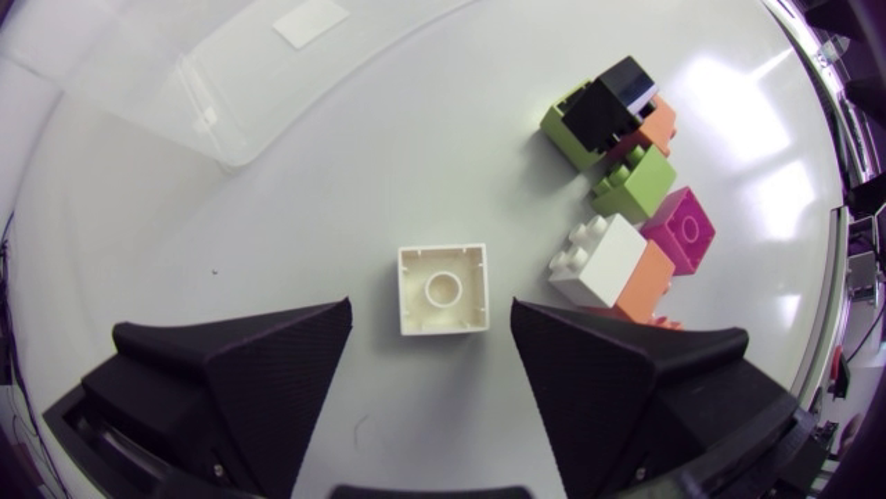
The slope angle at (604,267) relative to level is 0°.
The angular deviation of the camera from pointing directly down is 7°.
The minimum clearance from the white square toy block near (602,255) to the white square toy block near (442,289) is 1.2 in.
